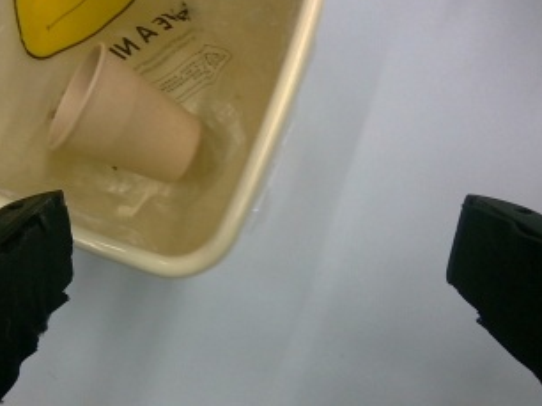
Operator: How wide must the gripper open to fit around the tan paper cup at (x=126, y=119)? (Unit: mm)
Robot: 56 millimetres
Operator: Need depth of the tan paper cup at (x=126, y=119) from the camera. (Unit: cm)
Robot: 22.3 centimetres
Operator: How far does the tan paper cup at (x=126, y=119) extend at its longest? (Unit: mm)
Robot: 95 millimetres
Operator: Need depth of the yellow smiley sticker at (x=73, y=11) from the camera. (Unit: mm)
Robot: 232 millimetres
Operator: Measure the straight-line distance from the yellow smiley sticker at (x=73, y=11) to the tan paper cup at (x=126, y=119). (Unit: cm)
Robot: 7.7 centimetres
